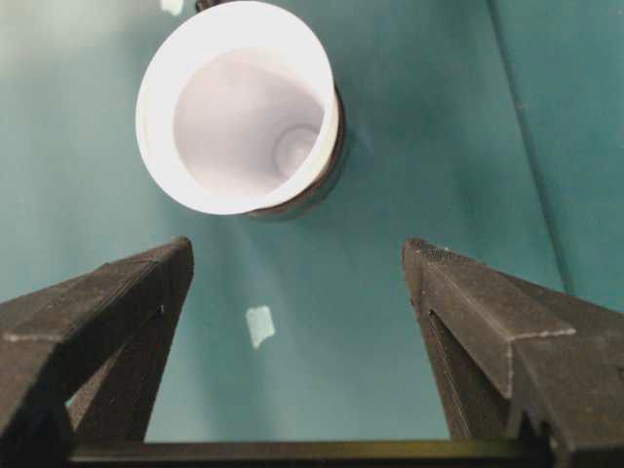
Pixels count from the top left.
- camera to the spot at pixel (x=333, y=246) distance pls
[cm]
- 31.5 cm
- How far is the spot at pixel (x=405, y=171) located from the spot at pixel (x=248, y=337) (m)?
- 0.114 m
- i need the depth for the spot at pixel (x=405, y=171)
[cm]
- 31.5 cm
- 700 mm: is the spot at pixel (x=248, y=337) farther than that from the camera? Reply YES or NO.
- NO
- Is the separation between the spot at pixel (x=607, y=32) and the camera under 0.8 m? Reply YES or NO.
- YES
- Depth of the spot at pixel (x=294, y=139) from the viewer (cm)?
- 31.0 cm
